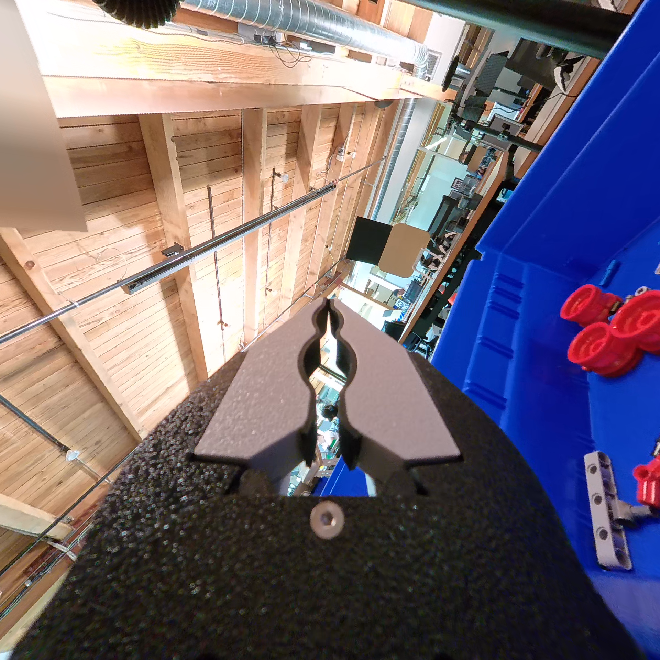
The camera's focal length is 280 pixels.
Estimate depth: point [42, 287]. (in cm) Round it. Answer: Roughly 200 cm
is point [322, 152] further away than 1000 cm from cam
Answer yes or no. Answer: No
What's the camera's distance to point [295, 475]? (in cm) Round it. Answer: Roughly 106 cm
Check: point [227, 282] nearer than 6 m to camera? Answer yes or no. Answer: Yes
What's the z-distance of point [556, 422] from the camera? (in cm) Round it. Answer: Roughly 17 cm
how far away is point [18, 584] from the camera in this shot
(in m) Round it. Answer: Roughly 3.28 m
